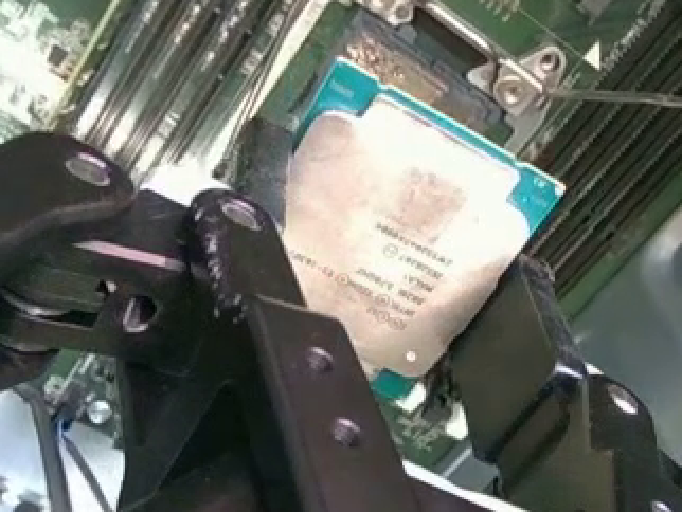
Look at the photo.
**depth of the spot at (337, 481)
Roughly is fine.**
Roughly 7 cm.

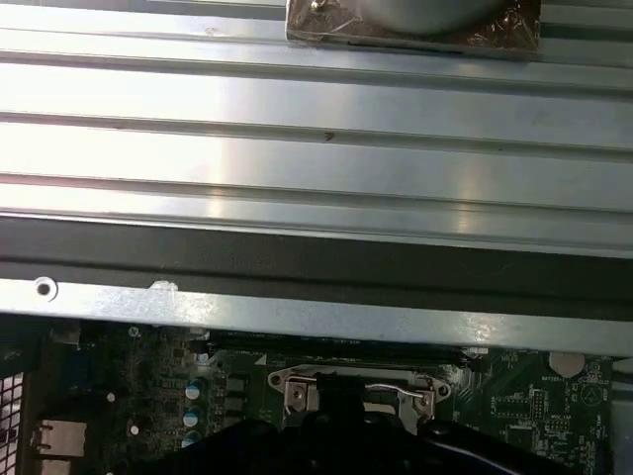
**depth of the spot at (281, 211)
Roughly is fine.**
Roughly 25 cm.

